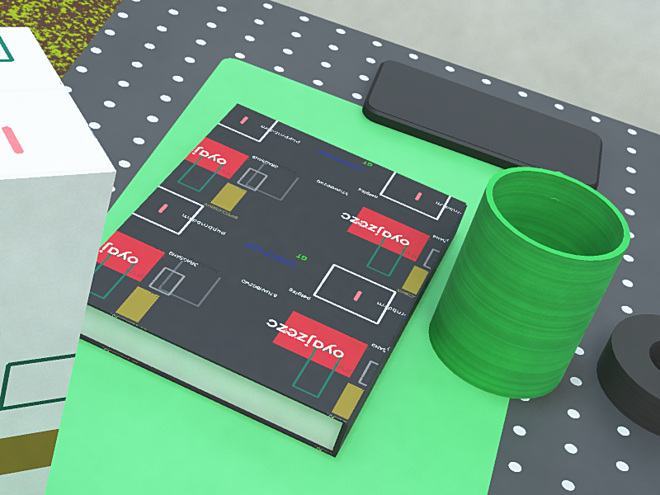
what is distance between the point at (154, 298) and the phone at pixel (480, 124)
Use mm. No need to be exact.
That's roughly 293 mm.
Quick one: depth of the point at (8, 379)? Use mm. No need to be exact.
I'd say 381 mm.
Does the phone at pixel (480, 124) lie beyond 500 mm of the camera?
Yes.
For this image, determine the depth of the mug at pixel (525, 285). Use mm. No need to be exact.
Estimated at 612 mm.
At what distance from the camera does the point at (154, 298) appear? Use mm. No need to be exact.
It's 604 mm away.
